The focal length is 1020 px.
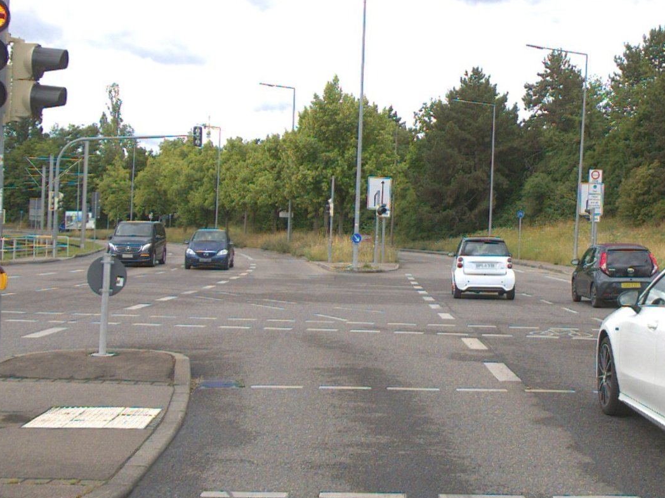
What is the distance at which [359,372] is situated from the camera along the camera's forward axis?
11098 mm

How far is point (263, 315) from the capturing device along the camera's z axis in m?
19.5

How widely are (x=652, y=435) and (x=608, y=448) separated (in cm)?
53

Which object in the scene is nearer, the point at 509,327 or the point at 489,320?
the point at 509,327

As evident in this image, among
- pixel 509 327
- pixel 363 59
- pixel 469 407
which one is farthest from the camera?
pixel 363 59

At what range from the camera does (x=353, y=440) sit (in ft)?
25.1

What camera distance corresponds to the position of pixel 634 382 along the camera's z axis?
316 inches

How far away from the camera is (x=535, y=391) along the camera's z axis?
10026 millimetres

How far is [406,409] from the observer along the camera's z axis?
898 cm

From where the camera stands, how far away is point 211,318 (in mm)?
18241

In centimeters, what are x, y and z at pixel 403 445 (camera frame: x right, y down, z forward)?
(53, 138, 752)

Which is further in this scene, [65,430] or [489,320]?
[489,320]

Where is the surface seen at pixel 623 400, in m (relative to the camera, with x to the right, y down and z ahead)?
(2.39, 1.19, 8.30)

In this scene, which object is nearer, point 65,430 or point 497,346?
point 65,430

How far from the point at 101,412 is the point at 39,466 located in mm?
1815

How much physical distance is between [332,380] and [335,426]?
8.23 feet

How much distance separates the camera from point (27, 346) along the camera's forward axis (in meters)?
13.3

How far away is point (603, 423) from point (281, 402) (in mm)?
2909

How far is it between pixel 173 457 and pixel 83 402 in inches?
88.7

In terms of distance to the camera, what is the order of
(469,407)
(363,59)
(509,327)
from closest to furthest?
(469,407), (509,327), (363,59)

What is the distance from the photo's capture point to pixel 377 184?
2099 inches

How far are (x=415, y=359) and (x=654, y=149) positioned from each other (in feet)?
217

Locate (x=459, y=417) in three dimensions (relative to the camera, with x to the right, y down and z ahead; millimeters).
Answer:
(1062, 1351, 8563)
